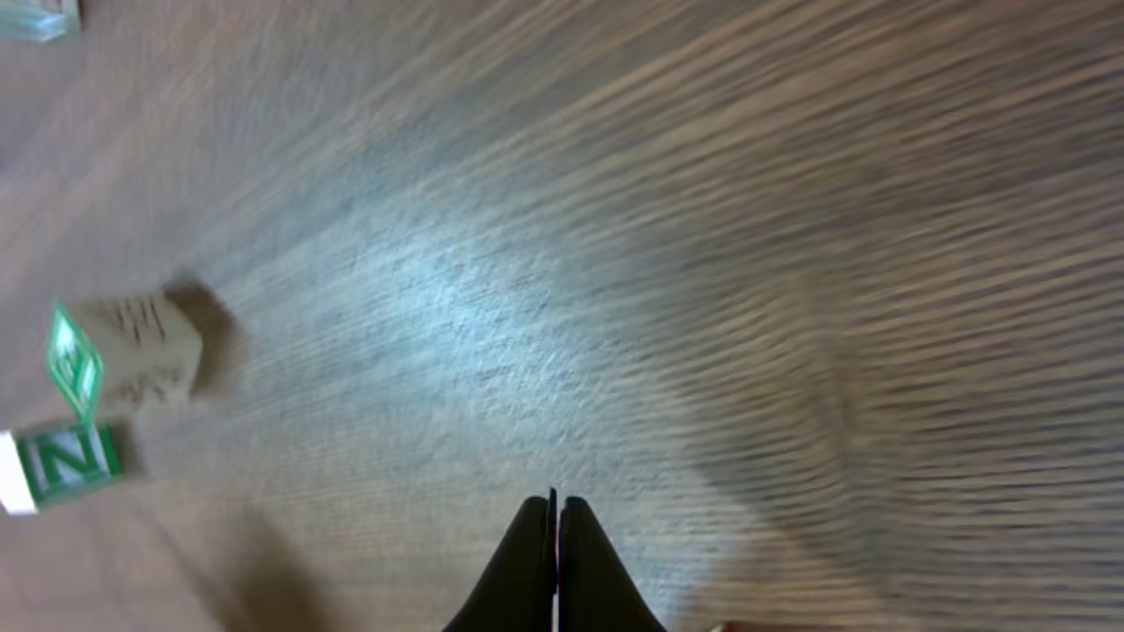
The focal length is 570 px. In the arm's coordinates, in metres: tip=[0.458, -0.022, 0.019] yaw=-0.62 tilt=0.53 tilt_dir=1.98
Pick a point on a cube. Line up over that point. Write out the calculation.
Cube: pixel (123, 341)
Going straight down, the gripper lands at: (618, 459)
Error right in the image ~ -0.154 m
Error up in the image ~ 0.012 m
Image right, in the arm's axes = (cos(yaw), sin(yaw)) = (cos(-0.62), sin(-0.62)) = (0.814, -0.581)
Image up, in the arm's axes = (-sin(yaw), cos(yaw)) = (0.581, 0.814)
Move = error right * image right + error up * image up = -0.154 * (0.814, -0.581) + 0.012 * (0.581, 0.814) = (-0.118, 0.099) m
New position = tip + move = (0.458, -0.022) + (-0.118, 0.099) = (0.340, 0.077) m
Length of the move = sqrt((-0.118)**2 + 0.099**2) = 0.154 m
Lined up to begin with (within 0.02 m)? 0.154 >= 0.02, so no
